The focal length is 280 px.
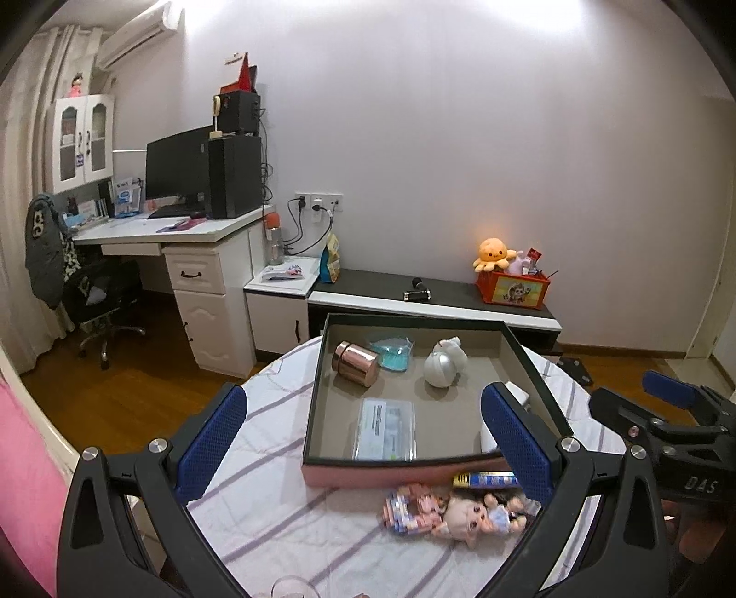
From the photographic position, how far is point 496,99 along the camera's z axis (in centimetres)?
97.9

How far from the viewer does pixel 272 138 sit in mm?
1208

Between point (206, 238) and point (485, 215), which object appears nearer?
point (206, 238)

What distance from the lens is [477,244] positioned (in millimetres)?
1337

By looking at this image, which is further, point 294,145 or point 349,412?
point 294,145

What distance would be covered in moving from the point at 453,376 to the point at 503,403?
0.911ft

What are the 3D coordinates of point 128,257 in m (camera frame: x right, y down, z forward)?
(-1.558, -0.307, 1.405)

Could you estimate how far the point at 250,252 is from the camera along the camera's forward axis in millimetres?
1213

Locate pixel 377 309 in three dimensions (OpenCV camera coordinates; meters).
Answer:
(0.065, 0.024, 1.150)

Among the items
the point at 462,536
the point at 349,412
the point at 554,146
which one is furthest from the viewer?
the point at 554,146

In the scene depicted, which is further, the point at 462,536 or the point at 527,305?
the point at 527,305

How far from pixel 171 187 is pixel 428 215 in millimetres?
1395

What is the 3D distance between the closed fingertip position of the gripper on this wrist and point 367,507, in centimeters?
17.9

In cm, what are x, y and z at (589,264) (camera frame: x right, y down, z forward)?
(134.7, -22.8, 126.3)

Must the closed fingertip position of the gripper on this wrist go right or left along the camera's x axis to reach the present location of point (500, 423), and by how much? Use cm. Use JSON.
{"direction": "right", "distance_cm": 5.1}

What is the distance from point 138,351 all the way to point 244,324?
841 mm

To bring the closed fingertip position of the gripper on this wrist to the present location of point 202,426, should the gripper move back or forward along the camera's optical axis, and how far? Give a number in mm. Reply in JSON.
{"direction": "back", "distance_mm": 56}

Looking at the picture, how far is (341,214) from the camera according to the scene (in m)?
1.364

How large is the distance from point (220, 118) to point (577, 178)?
176.0 cm

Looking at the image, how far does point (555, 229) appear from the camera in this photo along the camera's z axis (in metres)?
1.223

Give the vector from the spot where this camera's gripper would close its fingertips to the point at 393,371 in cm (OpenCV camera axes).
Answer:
(4.4, 6.0, 25.5)

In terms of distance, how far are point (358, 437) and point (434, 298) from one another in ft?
3.480

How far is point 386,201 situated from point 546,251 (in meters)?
0.907

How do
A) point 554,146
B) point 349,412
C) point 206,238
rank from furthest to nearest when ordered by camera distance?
point 554,146
point 206,238
point 349,412

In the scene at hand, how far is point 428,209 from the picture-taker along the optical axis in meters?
1.297

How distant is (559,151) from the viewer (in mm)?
1028

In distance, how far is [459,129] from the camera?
1.089 meters
